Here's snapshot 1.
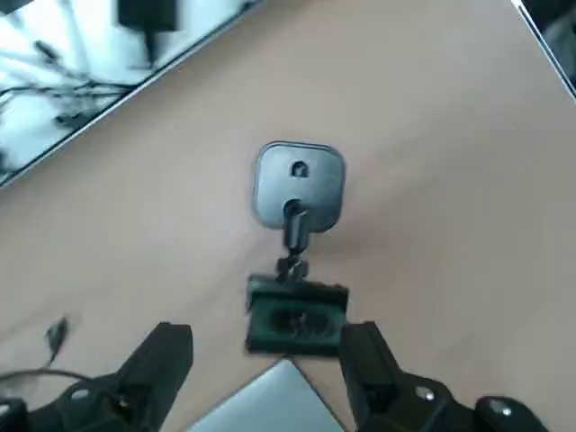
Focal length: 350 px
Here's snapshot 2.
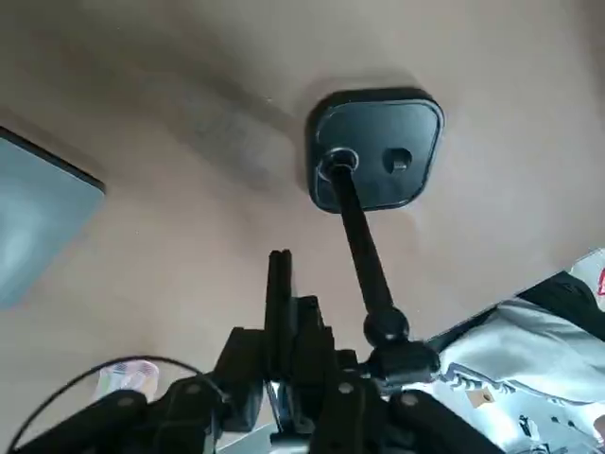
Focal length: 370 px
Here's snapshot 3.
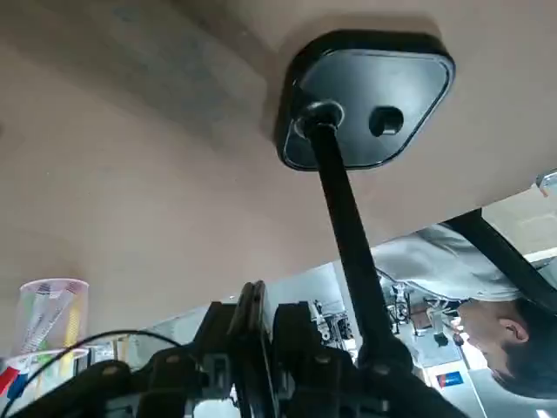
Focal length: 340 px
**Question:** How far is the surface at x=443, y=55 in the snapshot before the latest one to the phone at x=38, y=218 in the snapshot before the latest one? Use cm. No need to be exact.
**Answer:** They're about 39 centimetres apart.

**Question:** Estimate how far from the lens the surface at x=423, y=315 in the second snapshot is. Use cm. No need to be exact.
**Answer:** About 58 centimetres from the camera.

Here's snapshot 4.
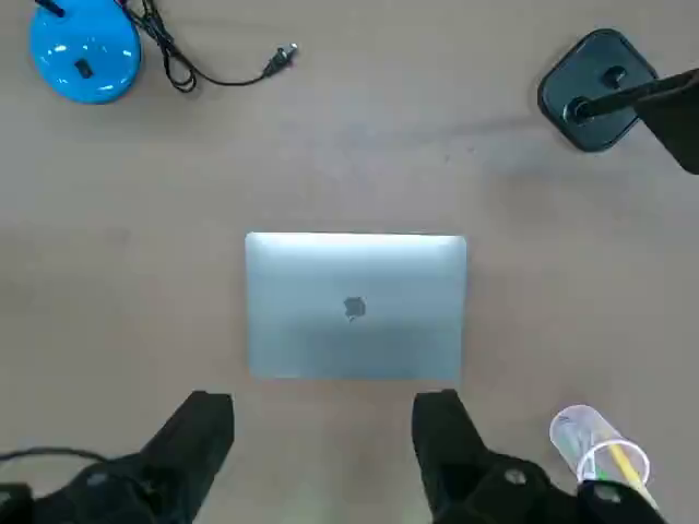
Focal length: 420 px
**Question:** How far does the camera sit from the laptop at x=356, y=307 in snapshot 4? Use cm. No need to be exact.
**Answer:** About 60 centimetres.

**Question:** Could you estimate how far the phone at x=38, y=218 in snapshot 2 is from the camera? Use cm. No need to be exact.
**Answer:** 33 centimetres, roughly.

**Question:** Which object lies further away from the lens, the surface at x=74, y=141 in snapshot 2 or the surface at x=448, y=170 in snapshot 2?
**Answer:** Probably the surface at x=448, y=170 in snapshot 2.

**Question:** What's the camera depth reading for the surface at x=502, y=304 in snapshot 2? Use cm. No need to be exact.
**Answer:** I'd estimate 79 centimetres.

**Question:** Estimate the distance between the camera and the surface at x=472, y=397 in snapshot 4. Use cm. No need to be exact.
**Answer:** That's 62 centimetres.

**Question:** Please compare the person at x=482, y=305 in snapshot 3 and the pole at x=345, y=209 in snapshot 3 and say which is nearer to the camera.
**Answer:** The pole is closest.

